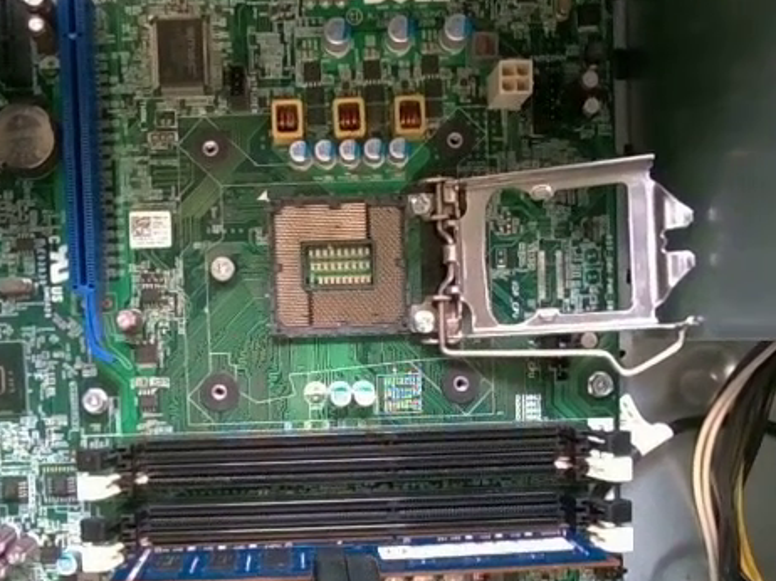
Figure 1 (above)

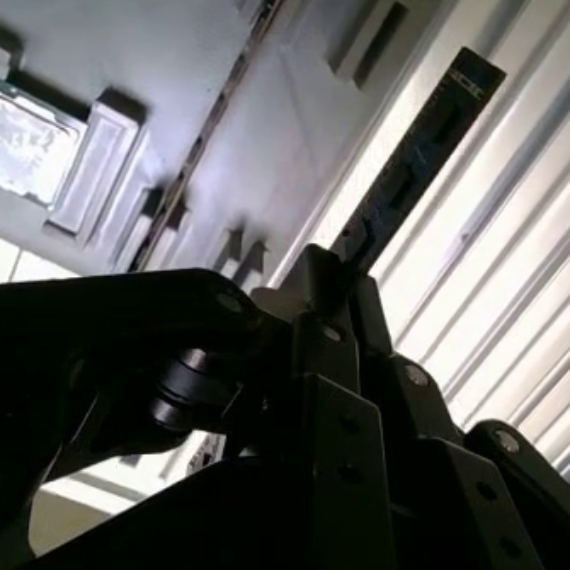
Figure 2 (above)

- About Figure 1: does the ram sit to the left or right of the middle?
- Left.
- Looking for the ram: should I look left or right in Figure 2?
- Right.
